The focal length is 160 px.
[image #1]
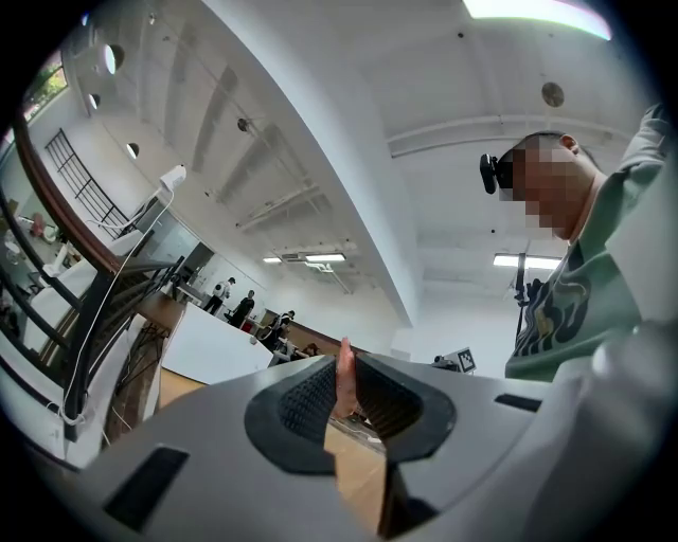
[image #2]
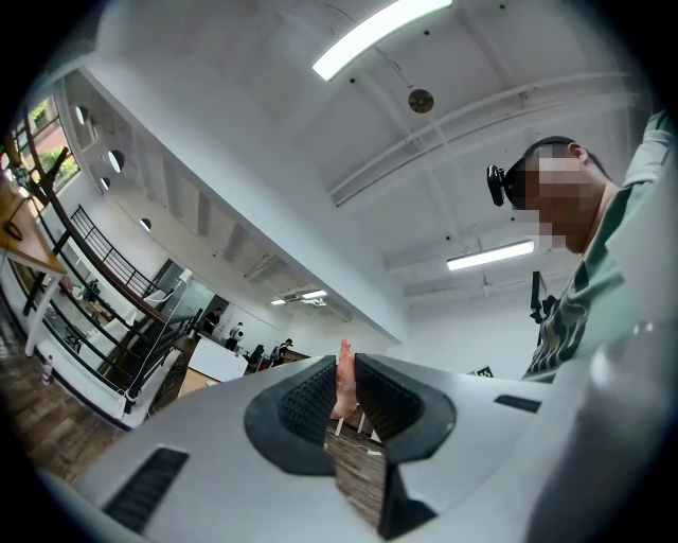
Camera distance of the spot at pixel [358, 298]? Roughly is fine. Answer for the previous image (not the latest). Approximately 4.3 m
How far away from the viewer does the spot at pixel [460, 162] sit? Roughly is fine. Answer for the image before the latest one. Approximately 1.4 m
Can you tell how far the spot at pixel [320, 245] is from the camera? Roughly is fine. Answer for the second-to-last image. Approximately 4.2 m
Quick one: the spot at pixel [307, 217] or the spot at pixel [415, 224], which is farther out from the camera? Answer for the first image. The spot at pixel [307, 217]
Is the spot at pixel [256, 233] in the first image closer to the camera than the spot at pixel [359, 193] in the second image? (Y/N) N
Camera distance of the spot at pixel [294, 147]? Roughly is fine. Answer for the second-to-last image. Approximately 0.9 m
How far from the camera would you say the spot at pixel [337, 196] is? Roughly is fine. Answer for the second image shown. Approximately 2.3 m
